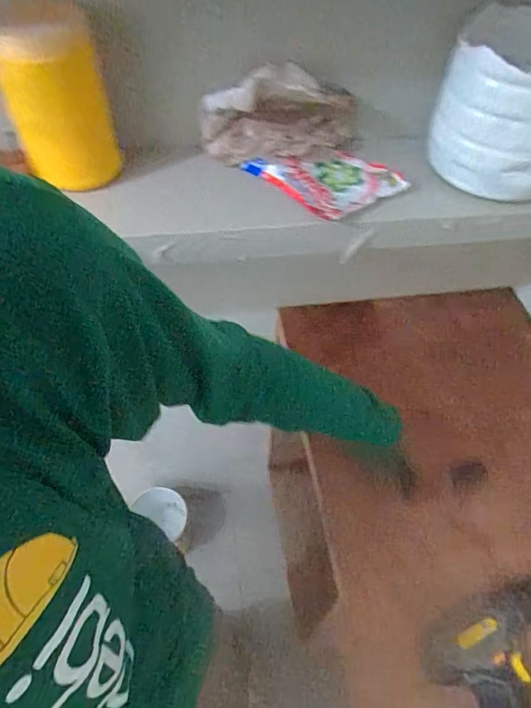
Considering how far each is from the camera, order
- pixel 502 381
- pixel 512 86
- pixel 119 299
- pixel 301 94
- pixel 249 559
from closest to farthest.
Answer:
pixel 119 299, pixel 512 86, pixel 301 94, pixel 502 381, pixel 249 559

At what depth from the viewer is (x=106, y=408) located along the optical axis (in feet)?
1.06

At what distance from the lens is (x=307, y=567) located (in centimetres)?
128.8

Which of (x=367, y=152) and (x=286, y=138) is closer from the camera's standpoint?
(x=286, y=138)

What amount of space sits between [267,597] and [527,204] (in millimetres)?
1171

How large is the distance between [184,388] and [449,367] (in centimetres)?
58.4

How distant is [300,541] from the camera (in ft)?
4.34

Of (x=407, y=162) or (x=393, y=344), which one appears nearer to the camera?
(x=407, y=162)

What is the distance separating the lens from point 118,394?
319 millimetres

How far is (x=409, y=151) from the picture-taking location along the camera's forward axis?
608 mm

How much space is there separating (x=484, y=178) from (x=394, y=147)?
0.499 feet

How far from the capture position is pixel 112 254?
25.1cm

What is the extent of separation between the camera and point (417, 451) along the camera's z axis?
0.76 metres

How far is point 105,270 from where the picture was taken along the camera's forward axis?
25.7 cm

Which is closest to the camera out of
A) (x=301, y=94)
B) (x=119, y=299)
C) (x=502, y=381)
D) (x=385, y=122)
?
(x=119, y=299)

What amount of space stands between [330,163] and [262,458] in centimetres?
102.8

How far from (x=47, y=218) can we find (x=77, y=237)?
1.6 centimetres

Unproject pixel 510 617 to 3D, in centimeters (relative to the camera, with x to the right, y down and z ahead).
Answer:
(27.6, 29.7, 50.4)

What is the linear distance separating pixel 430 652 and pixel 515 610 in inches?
4.53

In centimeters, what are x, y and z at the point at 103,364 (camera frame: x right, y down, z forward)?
(-10.8, 0.7, 30.4)

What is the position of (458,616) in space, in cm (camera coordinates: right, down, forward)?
(22.0, 30.0, 51.2)

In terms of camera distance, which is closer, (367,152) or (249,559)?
(367,152)

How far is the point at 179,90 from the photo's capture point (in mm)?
498
